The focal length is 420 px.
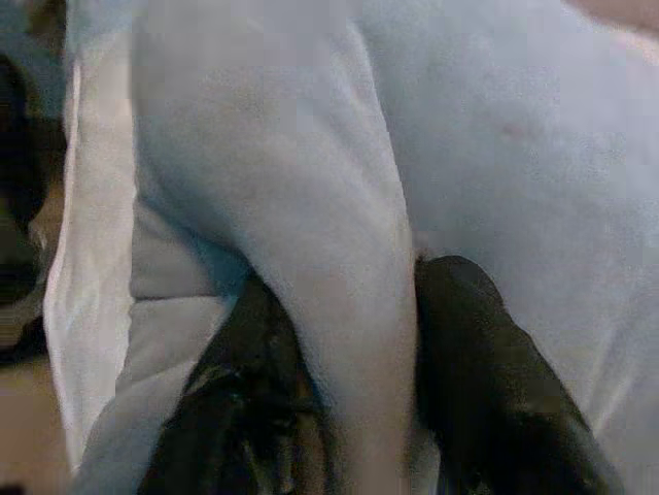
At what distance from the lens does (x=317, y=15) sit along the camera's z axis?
101mm

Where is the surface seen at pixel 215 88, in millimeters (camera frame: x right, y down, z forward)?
(-24, -33, 88)

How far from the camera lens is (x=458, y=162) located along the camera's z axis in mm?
98

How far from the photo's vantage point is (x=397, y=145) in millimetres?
101

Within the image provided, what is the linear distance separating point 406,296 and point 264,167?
0.119 ft

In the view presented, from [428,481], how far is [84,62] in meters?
0.352

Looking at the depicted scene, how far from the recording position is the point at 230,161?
0.083 metres

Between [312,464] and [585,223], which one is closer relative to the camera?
[312,464]

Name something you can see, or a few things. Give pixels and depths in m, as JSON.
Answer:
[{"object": "pillow", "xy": [350, 259], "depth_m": 0.073}]

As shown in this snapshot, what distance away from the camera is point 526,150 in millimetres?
97

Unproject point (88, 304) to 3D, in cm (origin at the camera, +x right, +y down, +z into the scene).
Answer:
(-13.4, 3.5, 23.0)

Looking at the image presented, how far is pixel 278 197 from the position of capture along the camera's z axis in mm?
78

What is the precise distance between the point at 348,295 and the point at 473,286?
0.023 m

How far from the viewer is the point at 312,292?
0.070 metres

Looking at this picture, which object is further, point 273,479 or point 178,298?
point 178,298

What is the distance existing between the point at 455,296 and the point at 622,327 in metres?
0.047

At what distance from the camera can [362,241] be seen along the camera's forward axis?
7.5cm

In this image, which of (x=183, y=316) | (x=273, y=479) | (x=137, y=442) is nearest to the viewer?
(x=273, y=479)
